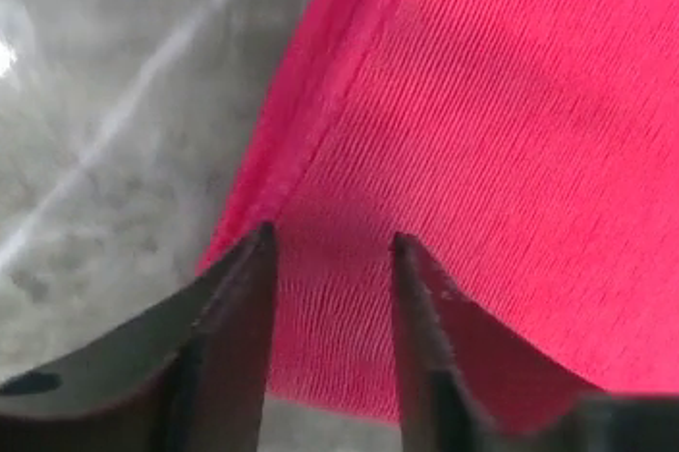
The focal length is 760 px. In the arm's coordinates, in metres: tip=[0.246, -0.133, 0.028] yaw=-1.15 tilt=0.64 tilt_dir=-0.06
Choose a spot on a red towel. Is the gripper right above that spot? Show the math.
Red towel: pixel (637, 45)
Going straight down, the gripper lands at: (312, 218)
Gap right in the image ≈ 0.075 m
Gap up in the image ≈ 0.035 m
Image right, in the arm's axes = (cos(yaw), sin(yaw)) = (cos(-1.15), sin(-1.15)) = (0.408, -0.913)
Image up, in the arm's axes = (-sin(yaw), cos(yaw)) = (0.913, 0.408)
Move = gap right · image right + gap up · image up = 0.075 · (0.408, -0.913) + 0.035 · (0.913, 0.408) = (0.063, -0.054) m
New position = tip + move = (0.246, -0.133) + (0.063, -0.054) = (0.309, -0.187) m
Length of the move = √(0.063² + (-0.054)²) = 0.083 m
Lined up (within 0.02 m)? 0.083 ≥ 0.02, so no
